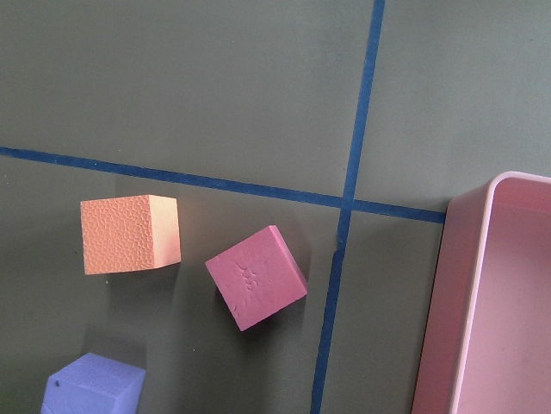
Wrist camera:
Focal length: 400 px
Q: How far does the surface at (x=360, y=69) lie from the point of view of this shot, in centimetres? Digits only.
A: 36.8
Q: If I'm looking through this camera, how far away is the surface at (x=39, y=255), in centimetres? Digits only.
A: 39.4
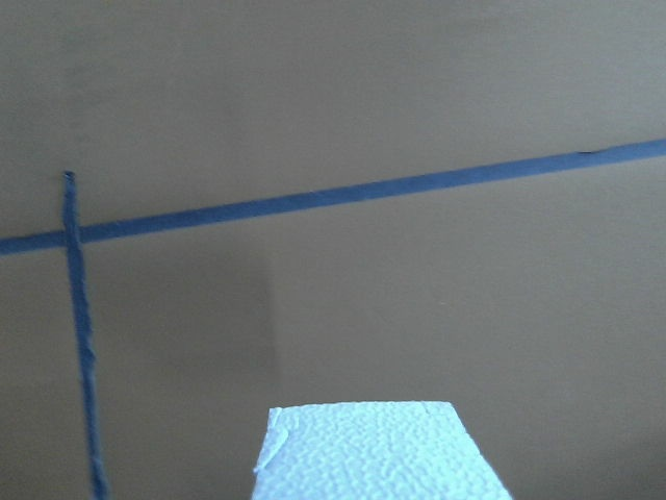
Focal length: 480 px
Q: How far does the surface at (x=393, y=42) lie from the point of view of this shot, in centimetres? Digits only.
A: 27.8
Q: If I'm looking through this camera, how far away is the surface at (x=636, y=311), in centimetres? Digits only.
A: 28.0
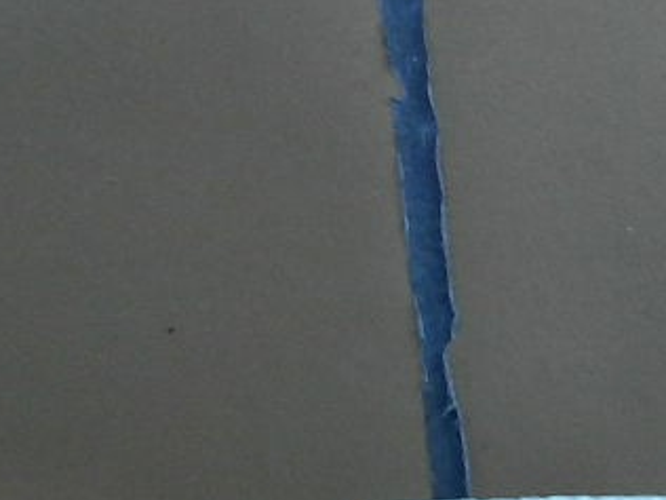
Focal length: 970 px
Q: How far does the surface at (x=169, y=361) lie from the point of view of this shot, in centimetres? Digits only.
A: 22.3
Q: If I'm looking through this camera, how far away is the surface at (x=157, y=425), in centimetres? Digits only.
A: 22.3
